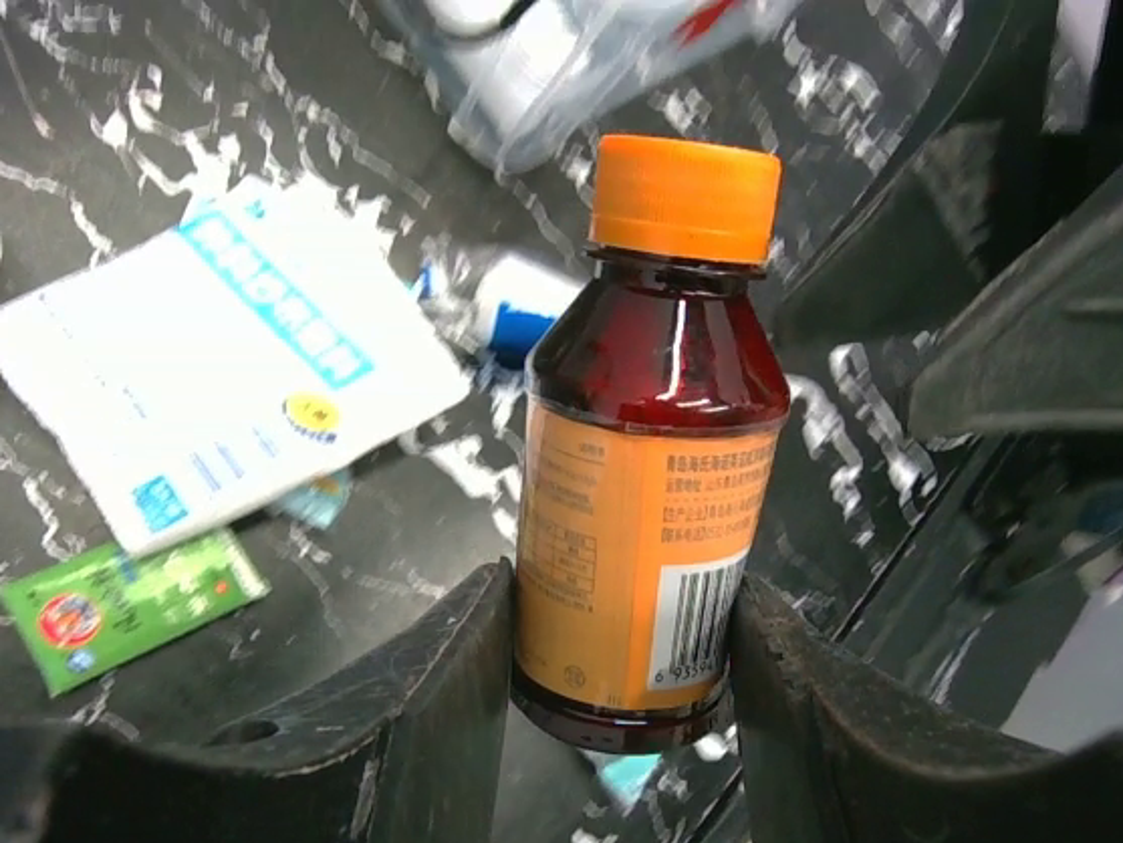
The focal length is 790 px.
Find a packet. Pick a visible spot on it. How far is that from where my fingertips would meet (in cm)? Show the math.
Where the fingertips would meet: pixel (620, 590), depth ~ 14.9 cm
Packet: pixel (95, 610), depth ~ 22.5 cm
Forward = object depth - fingertip depth = 22.5 - 14.9 = 7.6 cm
Right of the fingertips ~ -15.2 cm
Down from the fingertips ~ 1.6 cm
Distance = sqrt(forward**2 + right**2 + down**2) = sqrt(7.6**2 + (-15.2)**2 + 1.6**2) = 17.1 cm
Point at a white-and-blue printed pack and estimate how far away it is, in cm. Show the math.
Position in the image: (208, 372)
Opposite edges: (60, 445), (391, 272)
Apparent size = sqrt((391 - 60)**2 + (445 - 272)**2) = 373 px
True size ~ 11.0 cm
Distance = focal length * true size / apparent size = 790 * 11.0 / 373 = 23.3 cm
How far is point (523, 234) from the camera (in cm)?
32.5
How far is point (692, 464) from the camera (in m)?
0.118
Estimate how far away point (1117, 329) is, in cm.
15.2
